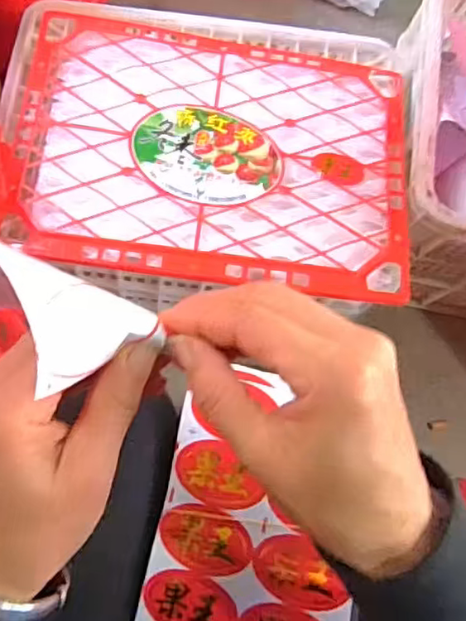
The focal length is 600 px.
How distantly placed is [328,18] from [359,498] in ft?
3.476

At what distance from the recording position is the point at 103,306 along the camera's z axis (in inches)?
9.07

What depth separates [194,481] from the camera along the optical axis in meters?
0.387

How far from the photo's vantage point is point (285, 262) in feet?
1.965

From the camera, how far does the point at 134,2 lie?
1.052m

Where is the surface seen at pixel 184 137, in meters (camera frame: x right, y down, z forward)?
(-0.053, -0.185, 0.620)

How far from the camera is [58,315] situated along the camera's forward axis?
21.3cm

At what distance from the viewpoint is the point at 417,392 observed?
0.915 meters

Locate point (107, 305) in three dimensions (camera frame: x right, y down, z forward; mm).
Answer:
(-50, -3, 232)

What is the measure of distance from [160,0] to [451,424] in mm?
874

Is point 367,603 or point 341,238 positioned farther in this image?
point 341,238

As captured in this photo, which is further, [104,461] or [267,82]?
[267,82]

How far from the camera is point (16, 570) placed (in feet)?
0.775

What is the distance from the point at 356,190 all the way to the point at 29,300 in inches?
18.94

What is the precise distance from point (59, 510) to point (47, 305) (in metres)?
0.080

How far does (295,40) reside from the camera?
28.37 inches

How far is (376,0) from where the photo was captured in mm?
1033

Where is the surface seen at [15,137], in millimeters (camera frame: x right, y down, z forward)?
(-243, -193, 631)

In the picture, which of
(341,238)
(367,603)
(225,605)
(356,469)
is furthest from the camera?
(341,238)

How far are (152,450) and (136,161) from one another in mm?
332

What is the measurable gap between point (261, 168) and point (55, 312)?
0.443 m

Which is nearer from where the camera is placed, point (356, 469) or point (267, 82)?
point (356, 469)

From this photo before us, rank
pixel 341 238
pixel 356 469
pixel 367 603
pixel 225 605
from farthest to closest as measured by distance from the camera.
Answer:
pixel 341 238 → pixel 225 605 → pixel 367 603 → pixel 356 469
